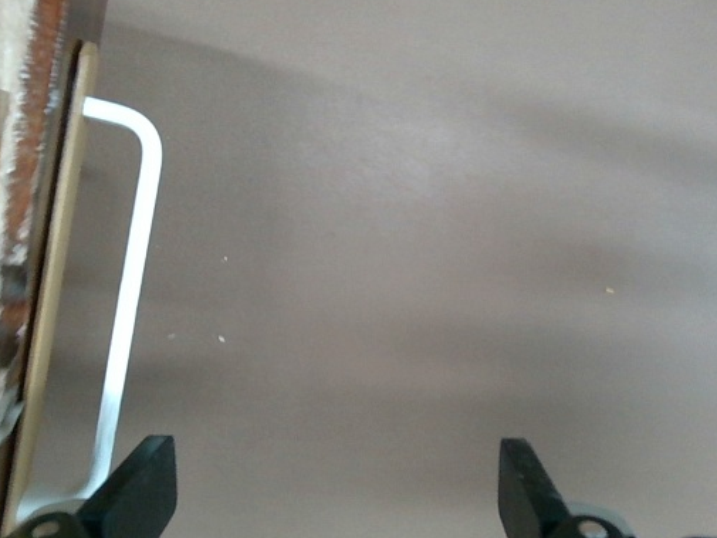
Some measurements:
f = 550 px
the spot at (209, 364) observed depth:
38.2 centimetres
lens-to-spot at (23, 259) distance:
17.9 centimetres
camera-to-spot at (267, 491) distance:
40.2 centimetres
closest between the spot at (33, 374) and the spot at (63, 481):
the spot at (33, 374)
the spot at (23, 259) to the spot at (267, 491) dist:
28.1 centimetres
the spot at (259, 361) depth estimate:
39.0 centimetres
